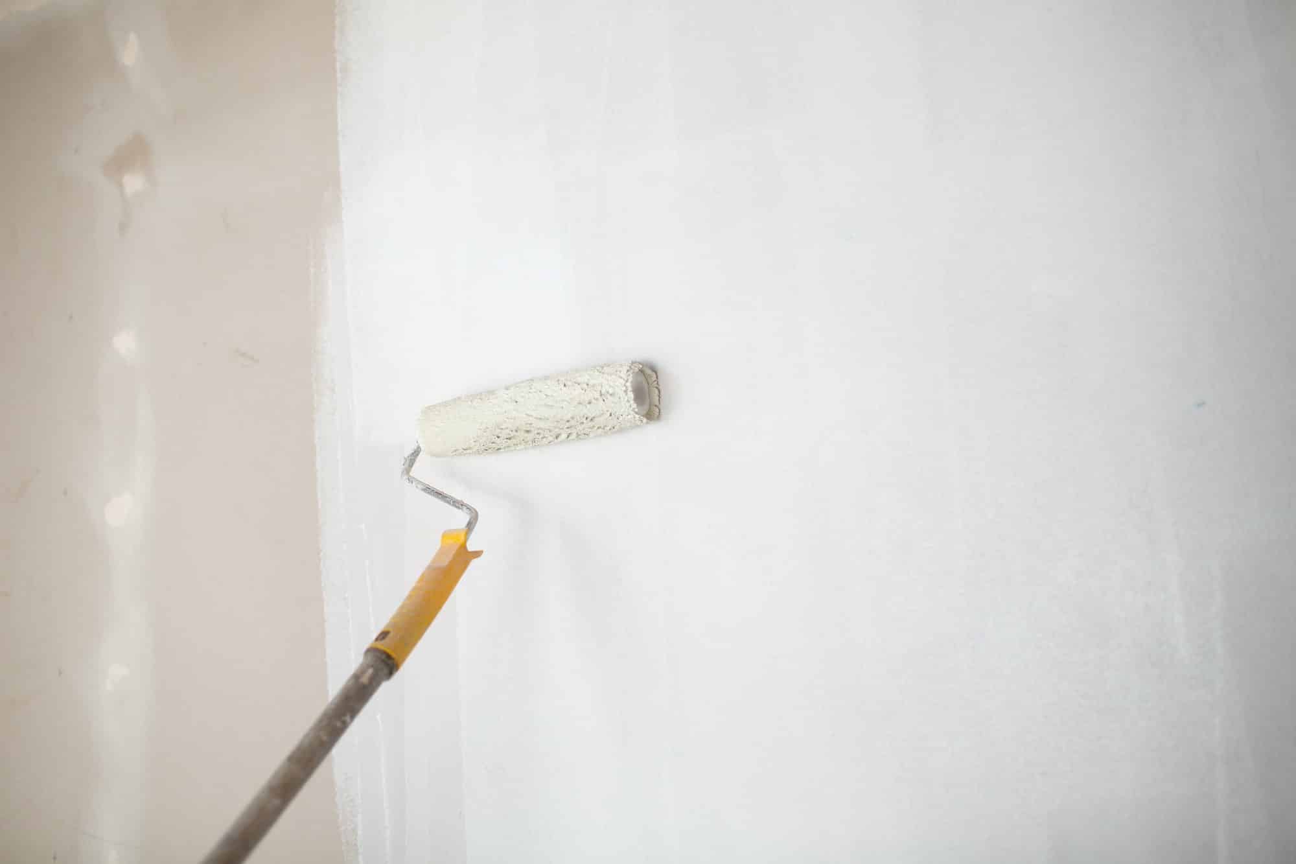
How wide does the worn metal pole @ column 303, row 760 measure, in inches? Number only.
0.8
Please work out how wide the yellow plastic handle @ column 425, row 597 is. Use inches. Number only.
1.2
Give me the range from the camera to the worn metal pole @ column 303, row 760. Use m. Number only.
0.658
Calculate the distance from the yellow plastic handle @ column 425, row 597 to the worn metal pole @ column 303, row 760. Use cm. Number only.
18.8
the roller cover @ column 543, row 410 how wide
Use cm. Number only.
6.2
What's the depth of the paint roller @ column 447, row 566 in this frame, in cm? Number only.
85.0
